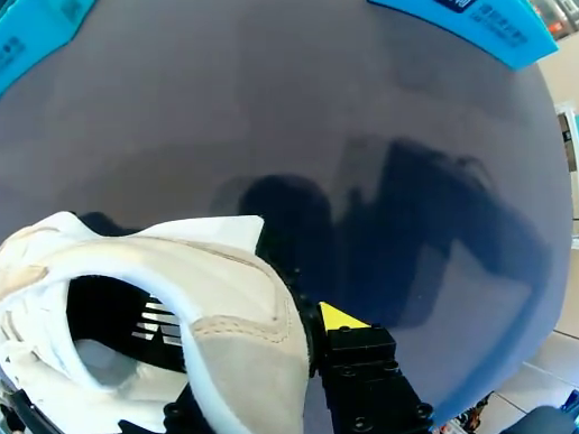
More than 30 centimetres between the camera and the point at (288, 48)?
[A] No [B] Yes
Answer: A
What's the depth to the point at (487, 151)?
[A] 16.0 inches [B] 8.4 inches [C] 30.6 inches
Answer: B
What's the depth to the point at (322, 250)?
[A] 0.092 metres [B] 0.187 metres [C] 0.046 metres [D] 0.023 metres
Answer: B
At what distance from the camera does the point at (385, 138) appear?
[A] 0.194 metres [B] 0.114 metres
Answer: A
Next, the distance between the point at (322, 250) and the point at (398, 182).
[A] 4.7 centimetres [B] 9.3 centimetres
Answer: B
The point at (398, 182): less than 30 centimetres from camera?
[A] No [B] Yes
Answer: B
